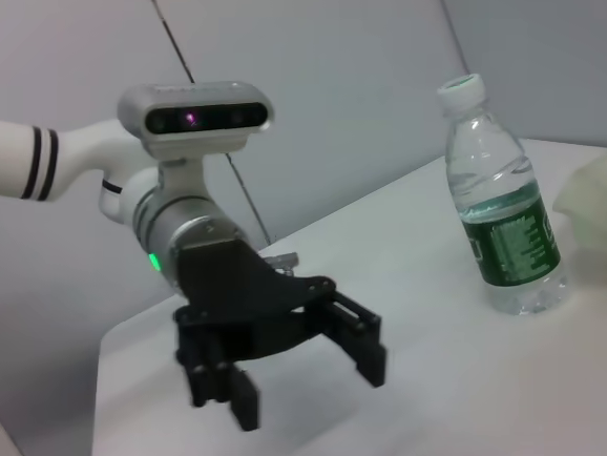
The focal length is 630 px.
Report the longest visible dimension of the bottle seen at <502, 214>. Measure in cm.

I make the bottle seen at <502, 214> about 17.9cm.

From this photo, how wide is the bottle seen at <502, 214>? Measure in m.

My estimate is 0.059m.

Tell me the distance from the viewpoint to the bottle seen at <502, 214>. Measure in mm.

Approximately 440mm.

